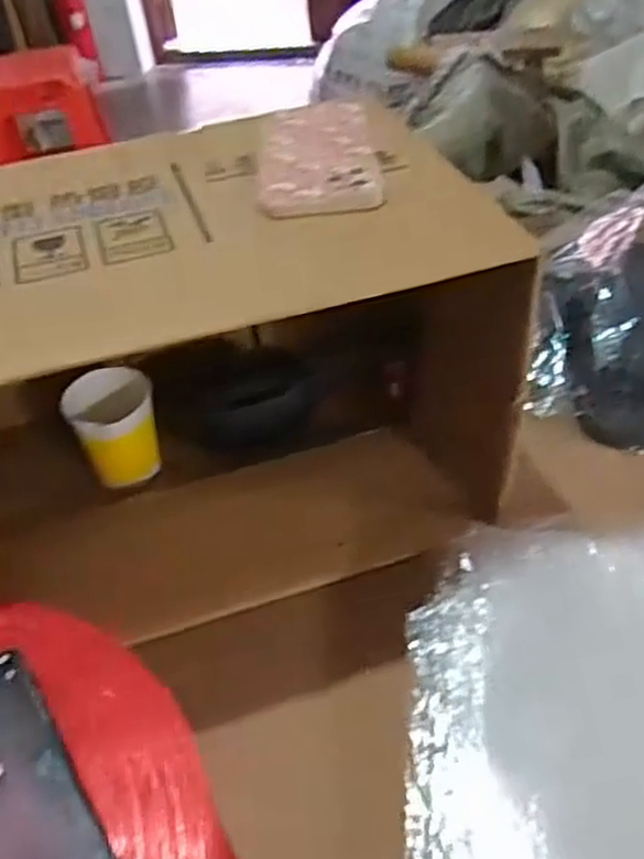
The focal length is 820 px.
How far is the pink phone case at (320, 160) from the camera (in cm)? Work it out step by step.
Endpoints: (257, 167), (381, 168)
Physical size ~ 8.8 cm
Size in the image = sqrt((381 - 257)**2 + (168 - 167)**2) = 124 px
Distance from the camera = focal length * physical size / size in the image = 820 * 8.8 / 124 = 58.2 cm
